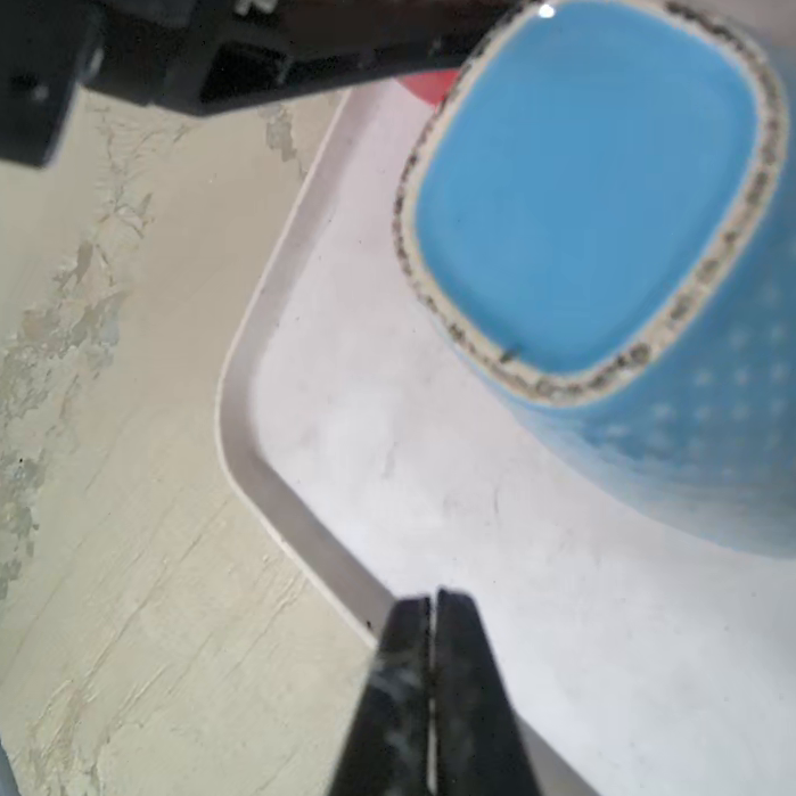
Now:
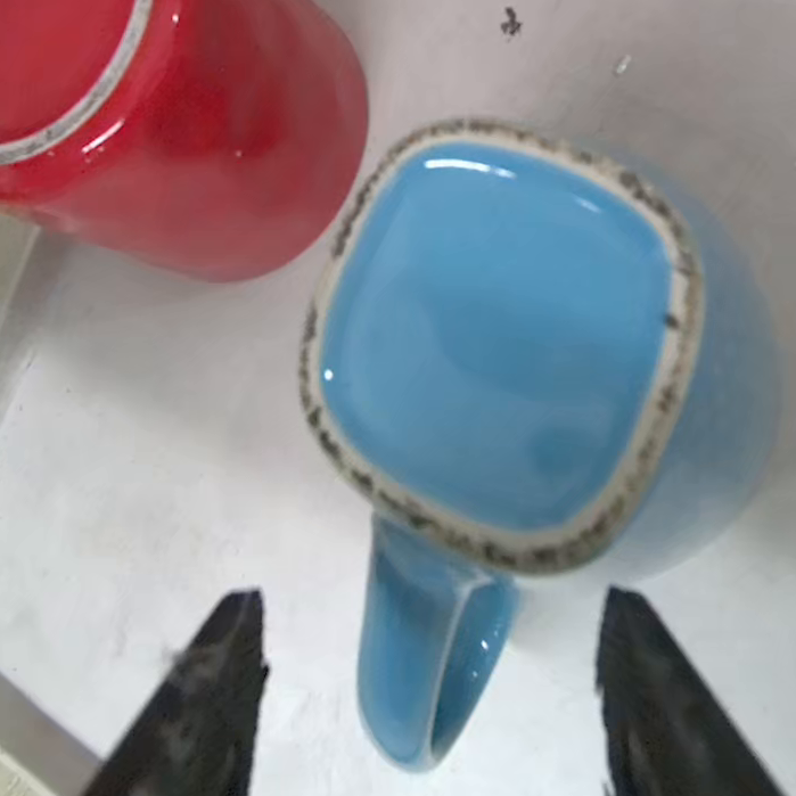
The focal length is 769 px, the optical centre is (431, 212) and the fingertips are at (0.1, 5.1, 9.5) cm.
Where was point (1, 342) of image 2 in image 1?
[308, 197]
